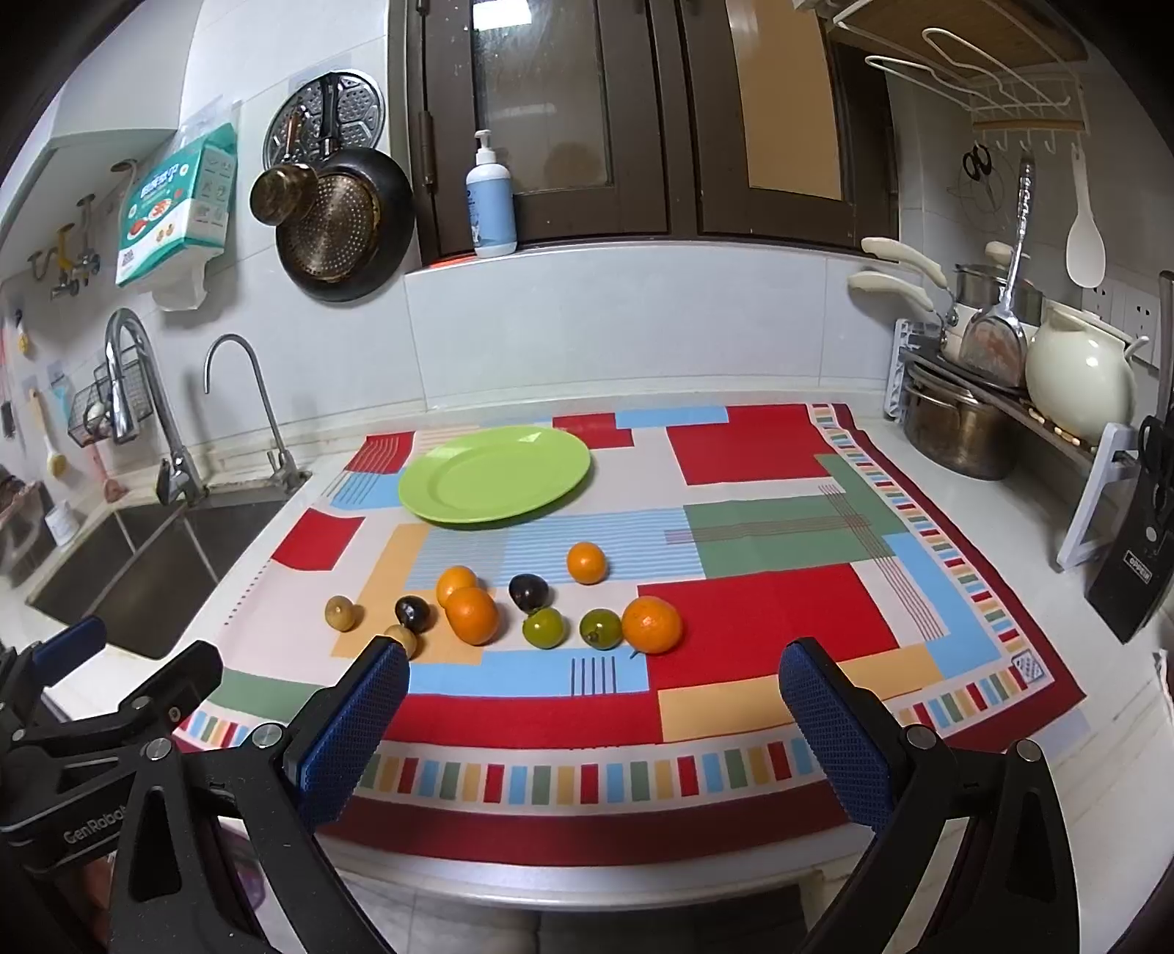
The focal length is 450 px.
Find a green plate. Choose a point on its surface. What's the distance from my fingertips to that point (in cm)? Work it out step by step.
Where the fingertips would meet: pixel (597, 629), depth: about 12.9 cm
Green plate: pixel (503, 472), depth: about 51.6 cm
Forward = object depth - fingertip depth = 51.6 - 12.9 = 38.7 cm
Right of the fingertips: about -10.5 cm
Down from the fingertips: about -7.4 cm
Total distance = sqrt(forward^2 + right^2 + down^2) = sqrt(38.7^2 + (-10.5)^2 + (-7.4)^2) = 40.8 cm
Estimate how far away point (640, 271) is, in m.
0.53
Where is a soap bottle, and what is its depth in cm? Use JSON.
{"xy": [486, 183], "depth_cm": 46.0}
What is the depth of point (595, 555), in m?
0.34
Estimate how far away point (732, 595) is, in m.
0.33
